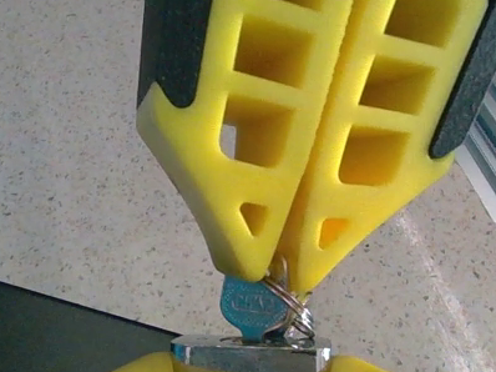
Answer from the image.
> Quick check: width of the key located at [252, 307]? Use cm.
approx. 1.3 centimeters
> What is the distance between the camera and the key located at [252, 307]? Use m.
approx. 0.090 meters
